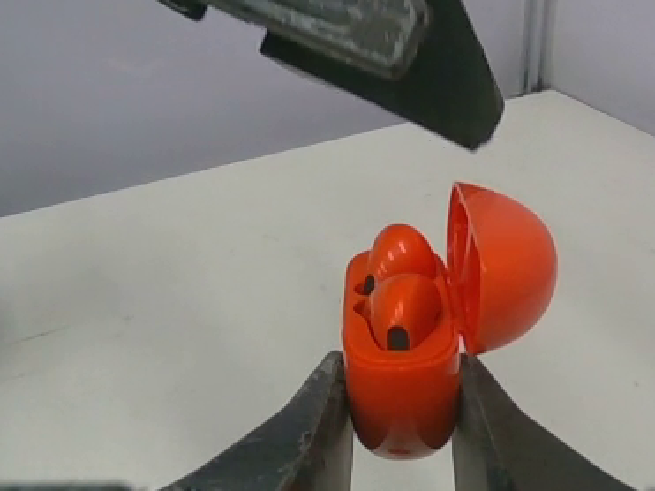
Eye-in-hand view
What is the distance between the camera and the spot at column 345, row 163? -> 73 cm
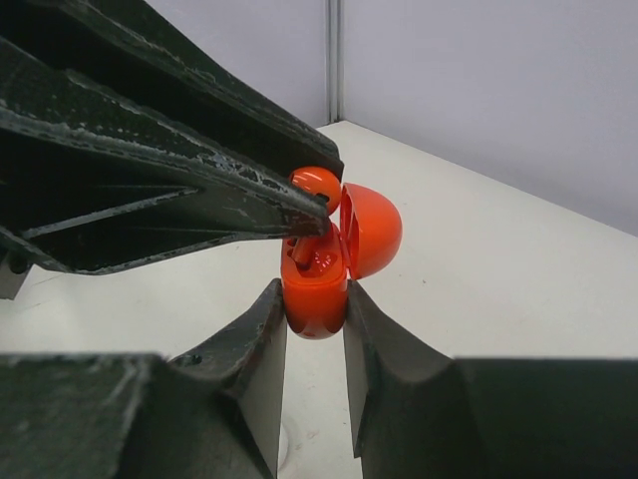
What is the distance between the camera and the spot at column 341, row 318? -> 12 cm
